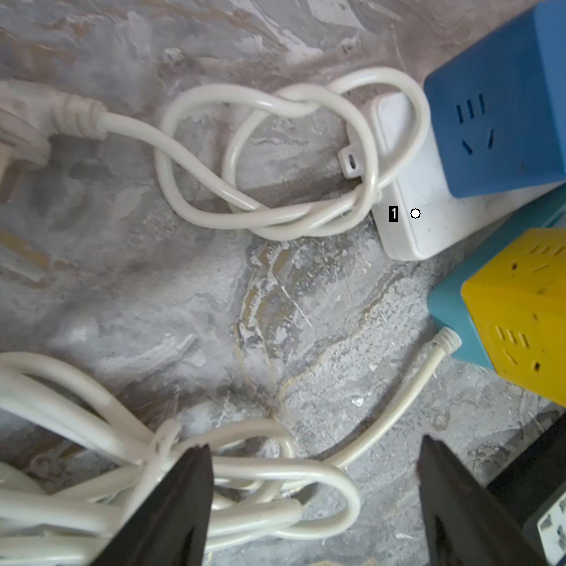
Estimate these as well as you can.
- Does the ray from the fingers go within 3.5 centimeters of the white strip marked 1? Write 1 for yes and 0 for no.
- 0
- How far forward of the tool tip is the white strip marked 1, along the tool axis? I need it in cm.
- approx. 10.3 centimeters
